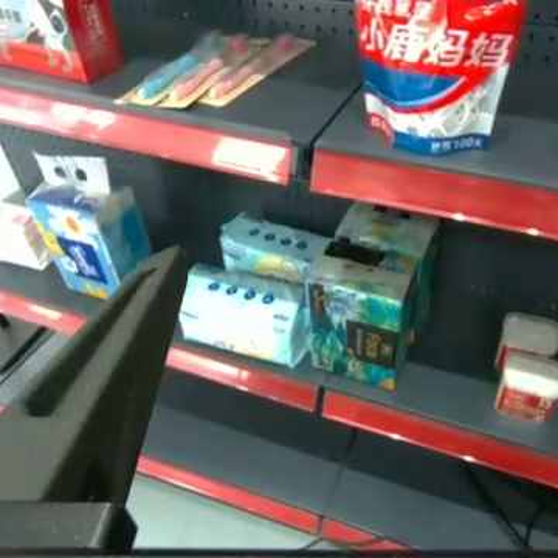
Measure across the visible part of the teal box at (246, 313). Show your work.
True span: about 12.7 cm
Edge pixels: (237, 352), (255, 277)
Span in pixels = sqrt((255 - 237)^2 + (352 - 277)^2) = 77 px
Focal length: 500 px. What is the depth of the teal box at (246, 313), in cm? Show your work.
Distance from the camera = focal length * true span / span in pixels = 500 * 12.7 / 77 = 82.5 cm
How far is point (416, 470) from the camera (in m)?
1.078
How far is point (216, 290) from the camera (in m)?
0.801
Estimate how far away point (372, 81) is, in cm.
47.6
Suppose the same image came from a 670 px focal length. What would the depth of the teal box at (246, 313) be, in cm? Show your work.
Distance from the camera = focal length * true span / span in pixels = 670 * 12.7 / 77 = 110.5 cm
